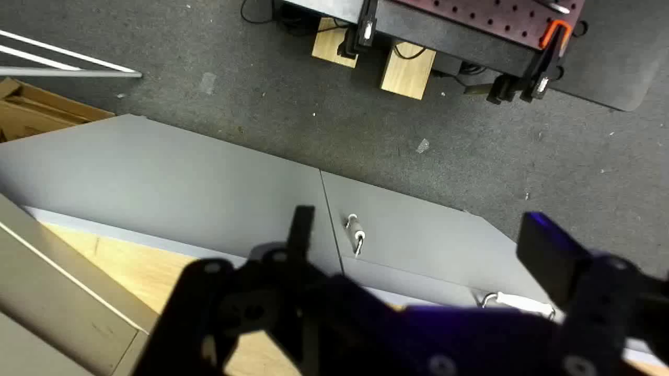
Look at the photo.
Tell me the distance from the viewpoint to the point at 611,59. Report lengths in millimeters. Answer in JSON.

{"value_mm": 537}

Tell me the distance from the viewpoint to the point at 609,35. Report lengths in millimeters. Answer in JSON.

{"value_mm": 529}

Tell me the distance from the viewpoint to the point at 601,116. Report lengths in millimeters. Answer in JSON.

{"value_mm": 1437}

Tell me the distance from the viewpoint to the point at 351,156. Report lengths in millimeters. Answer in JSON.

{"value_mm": 1373}

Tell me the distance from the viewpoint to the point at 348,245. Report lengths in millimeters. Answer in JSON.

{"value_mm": 680}

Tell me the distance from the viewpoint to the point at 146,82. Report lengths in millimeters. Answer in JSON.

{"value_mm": 1248}

